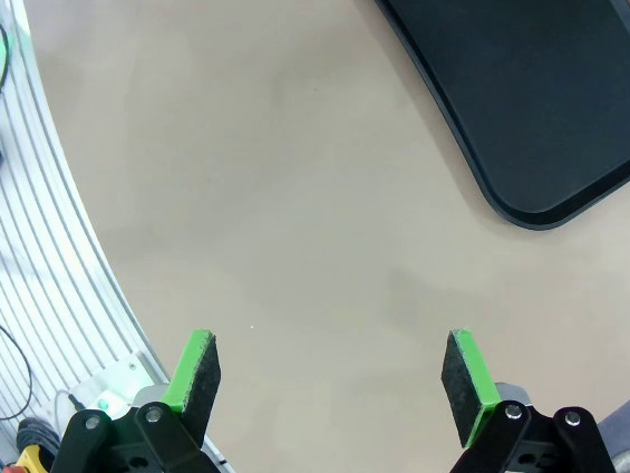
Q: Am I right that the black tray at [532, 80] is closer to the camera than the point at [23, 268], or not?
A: yes
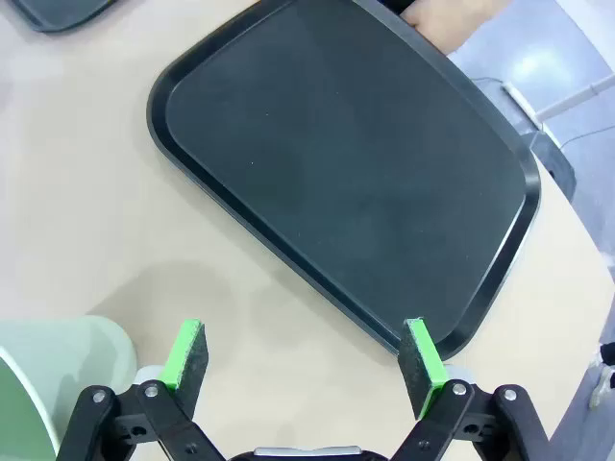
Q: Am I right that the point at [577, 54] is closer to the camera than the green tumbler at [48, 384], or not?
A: no
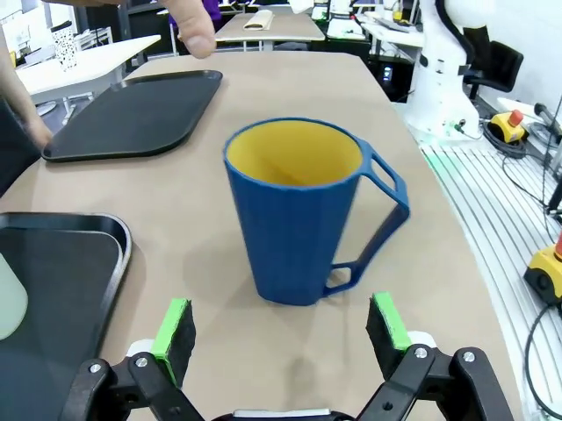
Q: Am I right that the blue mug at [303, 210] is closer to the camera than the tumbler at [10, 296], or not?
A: yes
